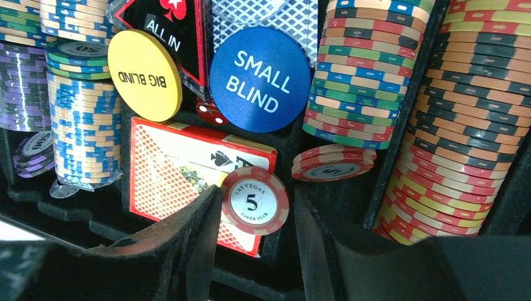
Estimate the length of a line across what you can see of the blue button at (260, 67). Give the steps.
Physical span ≈ 4.8 cm
Edges: (260, 27), (260, 132)
Span in pixels = 132 - 27 = 105 px
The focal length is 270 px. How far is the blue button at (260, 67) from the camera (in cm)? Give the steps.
Distance from the camera = focal length · physical span / span in pixels = 270 · 4.8 / 105 = 12.3 cm
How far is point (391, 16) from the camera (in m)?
0.093
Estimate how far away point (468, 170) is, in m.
0.099
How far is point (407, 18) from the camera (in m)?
0.094
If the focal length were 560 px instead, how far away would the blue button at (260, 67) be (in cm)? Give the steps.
Distance from the camera = focal length · physical span / span in pixels = 560 · 4.8 / 105 = 25.6 cm
